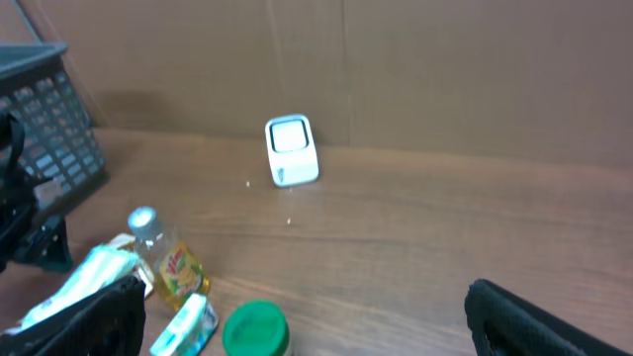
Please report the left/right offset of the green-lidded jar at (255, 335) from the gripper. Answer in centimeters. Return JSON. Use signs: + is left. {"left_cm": 6}
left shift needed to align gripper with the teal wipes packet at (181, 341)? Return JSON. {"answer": true}
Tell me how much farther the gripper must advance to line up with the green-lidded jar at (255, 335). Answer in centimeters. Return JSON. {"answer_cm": 15}
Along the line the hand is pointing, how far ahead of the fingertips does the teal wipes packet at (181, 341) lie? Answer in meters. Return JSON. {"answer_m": 0.18}
